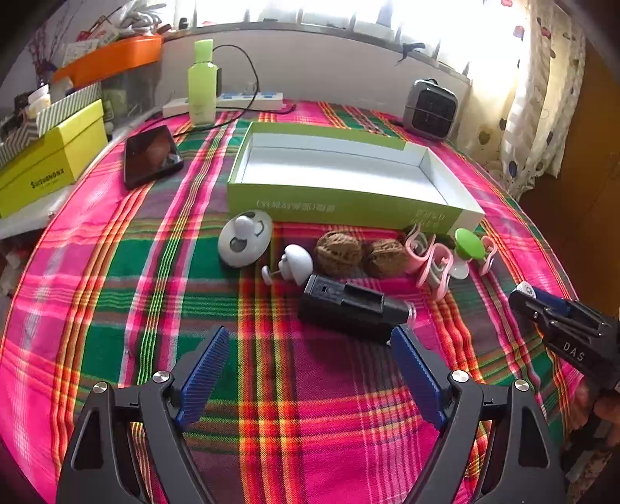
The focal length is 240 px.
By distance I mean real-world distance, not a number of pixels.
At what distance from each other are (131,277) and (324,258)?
13.9 centimetres

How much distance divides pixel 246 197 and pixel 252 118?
0.28 m

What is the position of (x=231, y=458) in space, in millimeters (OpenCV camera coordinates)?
(-38, 95, 83)

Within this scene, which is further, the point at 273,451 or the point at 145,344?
the point at 145,344

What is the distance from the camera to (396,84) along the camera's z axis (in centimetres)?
52.0

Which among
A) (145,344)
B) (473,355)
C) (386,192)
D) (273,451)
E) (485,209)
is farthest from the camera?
(485,209)

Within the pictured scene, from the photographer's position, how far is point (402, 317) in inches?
4.88

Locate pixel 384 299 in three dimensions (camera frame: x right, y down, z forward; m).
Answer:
(0.043, 0.020, 0.132)

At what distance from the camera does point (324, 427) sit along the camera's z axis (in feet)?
0.33

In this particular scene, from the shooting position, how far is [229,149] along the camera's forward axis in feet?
0.85

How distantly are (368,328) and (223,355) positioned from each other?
0.252ft

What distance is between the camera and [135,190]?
0.645 ft

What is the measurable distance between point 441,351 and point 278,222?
0.15m

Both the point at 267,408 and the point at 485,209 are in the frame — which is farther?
the point at 485,209

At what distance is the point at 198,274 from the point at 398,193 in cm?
21.3

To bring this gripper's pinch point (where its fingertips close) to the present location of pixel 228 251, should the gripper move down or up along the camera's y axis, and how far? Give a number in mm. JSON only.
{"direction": "up", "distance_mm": 43}

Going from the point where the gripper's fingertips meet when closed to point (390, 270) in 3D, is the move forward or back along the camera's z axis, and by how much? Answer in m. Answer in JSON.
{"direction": "forward", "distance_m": 0.025}

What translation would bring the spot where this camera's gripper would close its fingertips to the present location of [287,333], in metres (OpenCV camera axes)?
(-0.013, 0.005, 0.001)

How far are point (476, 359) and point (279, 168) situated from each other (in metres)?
0.25

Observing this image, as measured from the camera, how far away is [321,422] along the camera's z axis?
0.336 feet

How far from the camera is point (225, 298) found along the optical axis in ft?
0.46

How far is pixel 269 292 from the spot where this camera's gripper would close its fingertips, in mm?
35

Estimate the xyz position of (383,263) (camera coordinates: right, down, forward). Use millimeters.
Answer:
(49, 0, 153)

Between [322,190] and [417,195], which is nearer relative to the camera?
[322,190]

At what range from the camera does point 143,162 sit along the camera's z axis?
0.705 ft

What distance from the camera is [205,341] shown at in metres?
0.09

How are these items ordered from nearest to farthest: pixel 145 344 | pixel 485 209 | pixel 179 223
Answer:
pixel 145 344
pixel 179 223
pixel 485 209
